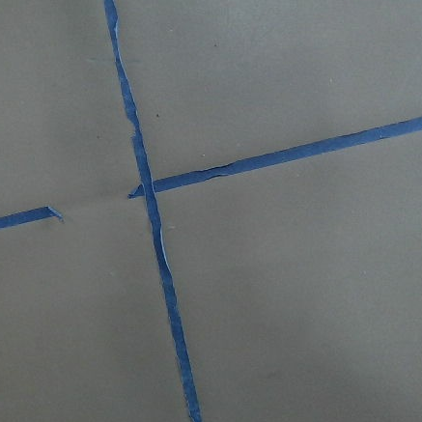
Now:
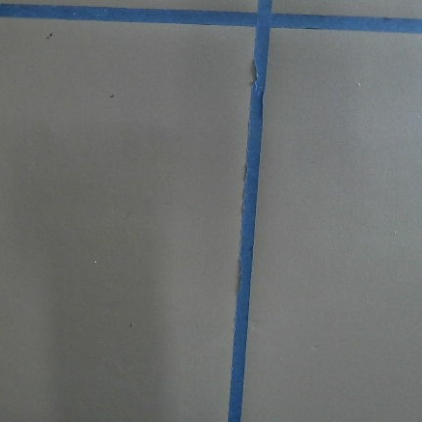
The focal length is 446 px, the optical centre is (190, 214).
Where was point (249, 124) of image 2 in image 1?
out of view
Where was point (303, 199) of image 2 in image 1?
out of view
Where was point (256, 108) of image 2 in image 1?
out of view
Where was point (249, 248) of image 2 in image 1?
out of view
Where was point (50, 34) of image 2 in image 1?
out of view
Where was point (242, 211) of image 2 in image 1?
out of view
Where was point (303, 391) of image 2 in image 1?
out of view
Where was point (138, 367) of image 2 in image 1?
out of view
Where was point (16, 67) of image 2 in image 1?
out of view
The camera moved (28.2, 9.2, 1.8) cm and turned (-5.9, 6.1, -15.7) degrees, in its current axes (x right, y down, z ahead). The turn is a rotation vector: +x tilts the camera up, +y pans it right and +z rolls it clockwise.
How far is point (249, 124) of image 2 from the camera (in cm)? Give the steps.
In image 1: out of view, so can't triangulate
Depth: about 33.3 cm
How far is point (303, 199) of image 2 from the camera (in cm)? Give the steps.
In image 1: out of view, so can't triangulate
Depth: about 33.6 cm
